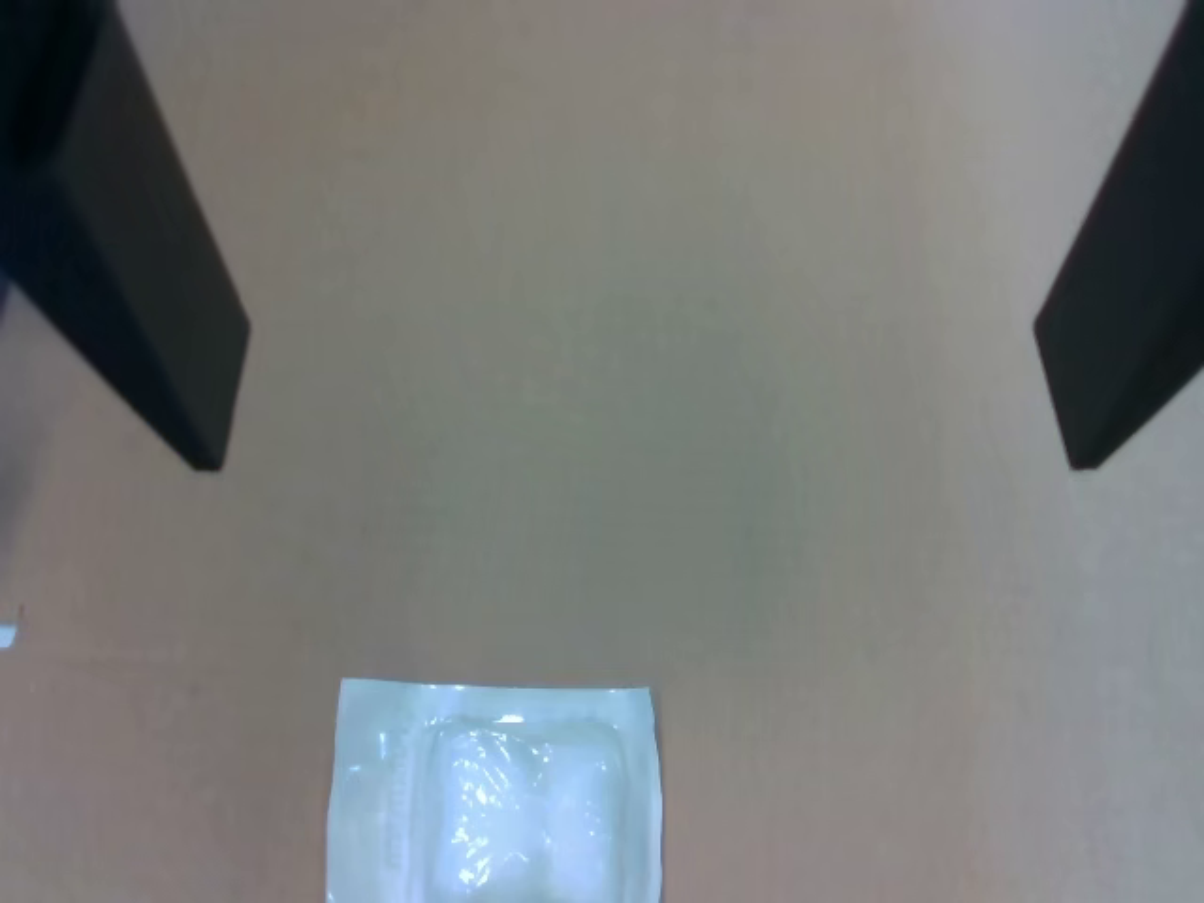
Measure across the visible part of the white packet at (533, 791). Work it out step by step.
True size ≈ 8.7 cm
Endpoints: (332, 791), (659, 791)
Size in pixels = 659 - 332 = 327 px
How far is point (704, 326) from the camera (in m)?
0.386
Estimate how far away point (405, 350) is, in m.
0.377
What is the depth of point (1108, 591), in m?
0.348
